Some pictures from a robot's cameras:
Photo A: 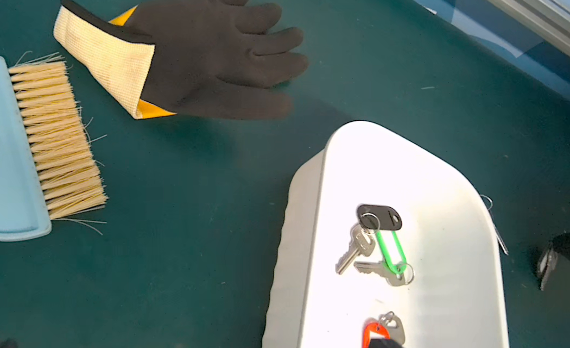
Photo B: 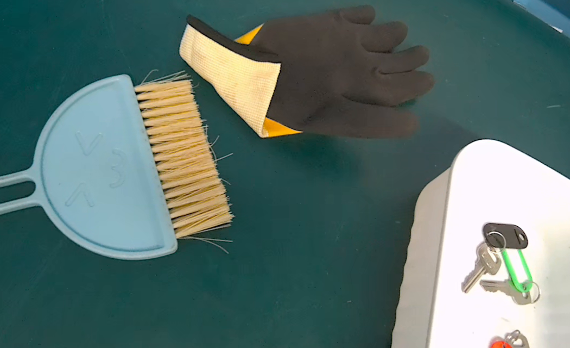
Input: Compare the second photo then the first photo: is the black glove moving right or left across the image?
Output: left
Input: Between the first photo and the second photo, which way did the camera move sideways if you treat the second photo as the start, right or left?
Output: right
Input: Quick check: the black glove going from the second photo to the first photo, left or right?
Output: left
